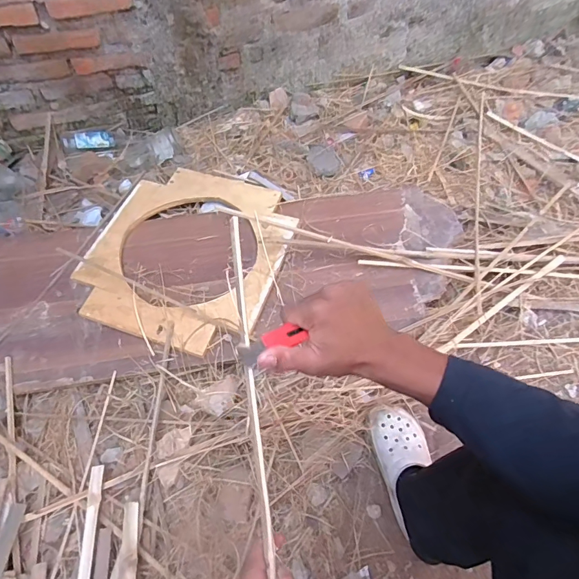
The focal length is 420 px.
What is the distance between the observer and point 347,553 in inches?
28.87

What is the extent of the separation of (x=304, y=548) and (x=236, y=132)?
111.8cm

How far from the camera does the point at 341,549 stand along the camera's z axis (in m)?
0.735

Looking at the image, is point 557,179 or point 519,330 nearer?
point 519,330

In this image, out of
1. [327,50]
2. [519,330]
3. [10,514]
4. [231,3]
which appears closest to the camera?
[10,514]

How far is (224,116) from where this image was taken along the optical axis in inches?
52.85

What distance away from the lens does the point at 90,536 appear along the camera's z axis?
0.672m

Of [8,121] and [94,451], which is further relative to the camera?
[8,121]

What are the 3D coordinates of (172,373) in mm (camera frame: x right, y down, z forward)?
(-242, 175, 830)

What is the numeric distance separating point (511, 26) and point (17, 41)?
1526 millimetres

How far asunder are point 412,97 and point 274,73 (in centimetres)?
47.0

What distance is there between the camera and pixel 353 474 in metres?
0.792

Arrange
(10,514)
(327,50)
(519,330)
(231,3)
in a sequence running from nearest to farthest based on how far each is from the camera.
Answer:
1. (10,514)
2. (519,330)
3. (231,3)
4. (327,50)

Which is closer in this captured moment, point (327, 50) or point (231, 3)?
point (231, 3)

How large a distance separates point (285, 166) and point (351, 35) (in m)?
0.514

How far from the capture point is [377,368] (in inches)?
14.80

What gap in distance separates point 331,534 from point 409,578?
0.492 feet

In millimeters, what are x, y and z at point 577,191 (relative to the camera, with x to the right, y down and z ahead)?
(773, -258, 1187)

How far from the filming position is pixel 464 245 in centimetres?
104.9

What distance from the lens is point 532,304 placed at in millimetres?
1001

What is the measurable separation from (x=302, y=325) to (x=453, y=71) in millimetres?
1419

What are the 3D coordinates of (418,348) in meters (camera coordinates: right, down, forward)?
(0.118, 0.056, 0.386)

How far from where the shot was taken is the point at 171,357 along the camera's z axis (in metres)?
0.845
